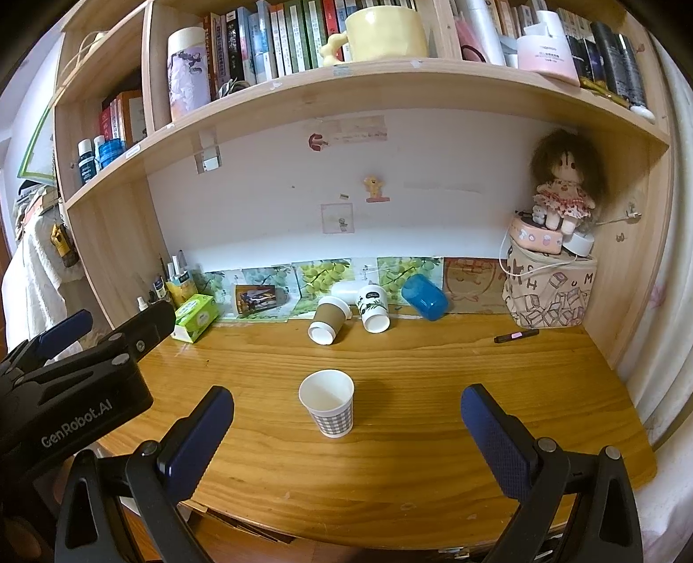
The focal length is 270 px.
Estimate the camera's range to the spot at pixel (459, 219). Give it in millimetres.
Close to 554 mm.
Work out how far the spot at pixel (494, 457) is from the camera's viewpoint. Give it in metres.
It's 0.070 m away.
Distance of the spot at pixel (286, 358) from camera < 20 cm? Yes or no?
no
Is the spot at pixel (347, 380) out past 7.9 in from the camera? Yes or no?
yes
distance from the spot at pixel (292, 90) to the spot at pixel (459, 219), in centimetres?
Roughly 44.1 cm.
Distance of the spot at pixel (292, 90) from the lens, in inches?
9.5 in or so.
